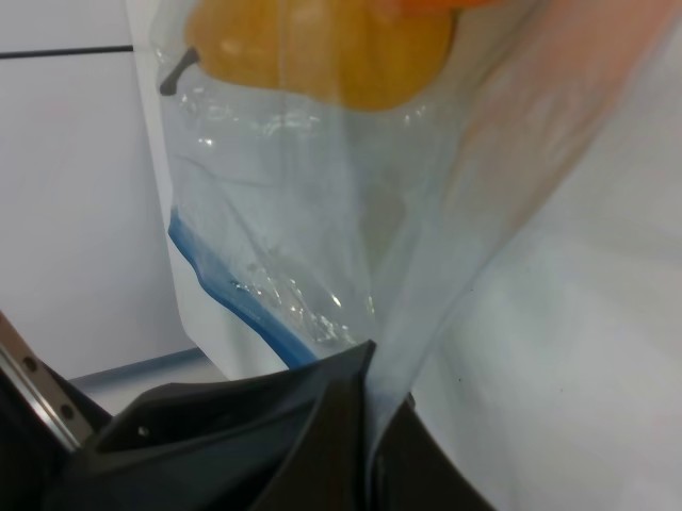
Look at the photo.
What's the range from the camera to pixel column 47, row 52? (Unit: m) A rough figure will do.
0.70 m
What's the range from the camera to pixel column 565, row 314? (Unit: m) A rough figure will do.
0.19 m
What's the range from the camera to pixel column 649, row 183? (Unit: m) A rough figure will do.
0.16 m
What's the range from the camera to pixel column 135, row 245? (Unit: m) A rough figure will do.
0.80 m
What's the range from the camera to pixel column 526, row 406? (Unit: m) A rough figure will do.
0.22 m
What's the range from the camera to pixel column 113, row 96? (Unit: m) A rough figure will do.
0.74 m
